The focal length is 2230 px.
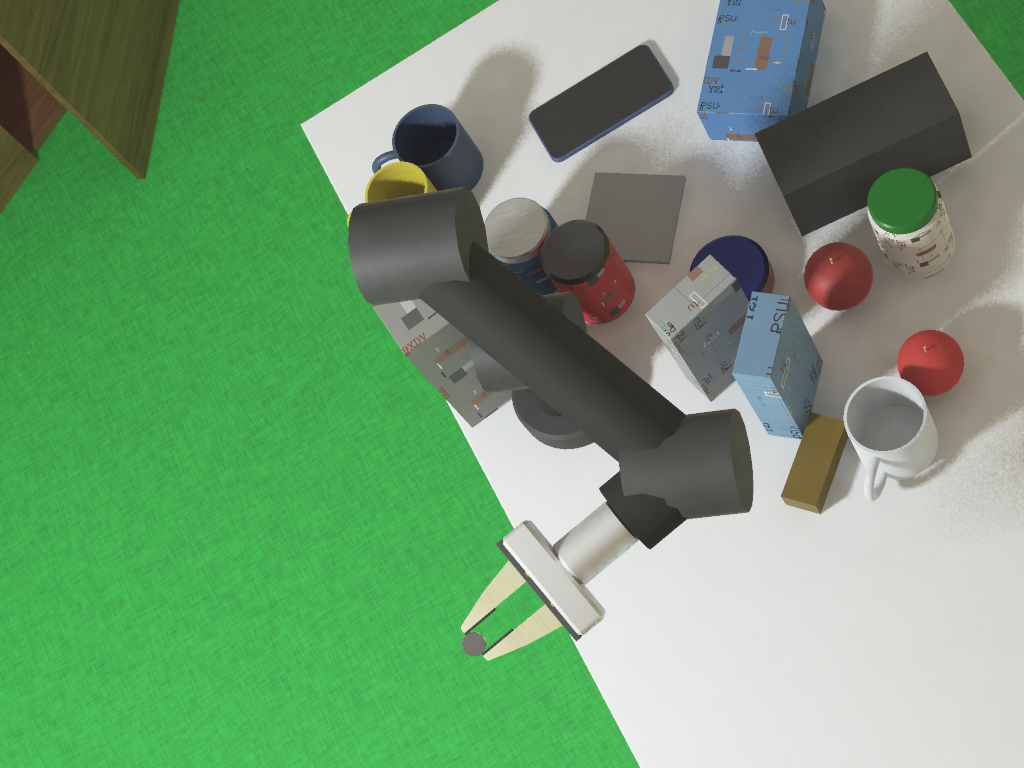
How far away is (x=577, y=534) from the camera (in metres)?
1.908

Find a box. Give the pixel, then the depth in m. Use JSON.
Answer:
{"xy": [777, 365], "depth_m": 2.123}

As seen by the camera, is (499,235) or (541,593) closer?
(541,593)

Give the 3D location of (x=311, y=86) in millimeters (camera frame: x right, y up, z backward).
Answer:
(-325, 483, -3615)

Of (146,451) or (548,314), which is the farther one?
(146,451)

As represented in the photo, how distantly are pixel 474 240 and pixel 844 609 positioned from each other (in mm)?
557

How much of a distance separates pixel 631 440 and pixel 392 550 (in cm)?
140.9

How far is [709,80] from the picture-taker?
2.372 metres

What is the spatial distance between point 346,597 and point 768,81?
3.977 feet

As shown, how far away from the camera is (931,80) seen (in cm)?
225.0

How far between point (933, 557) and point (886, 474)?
0.306 feet

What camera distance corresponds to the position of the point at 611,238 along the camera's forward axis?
2405mm

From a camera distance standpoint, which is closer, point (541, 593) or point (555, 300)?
point (541, 593)

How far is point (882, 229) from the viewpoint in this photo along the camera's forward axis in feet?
7.218

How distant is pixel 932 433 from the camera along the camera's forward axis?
217.6cm

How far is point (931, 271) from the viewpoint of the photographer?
7.421 feet

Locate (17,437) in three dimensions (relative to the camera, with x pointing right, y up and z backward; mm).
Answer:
(-785, -85, -3538)

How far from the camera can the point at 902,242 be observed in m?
2.198
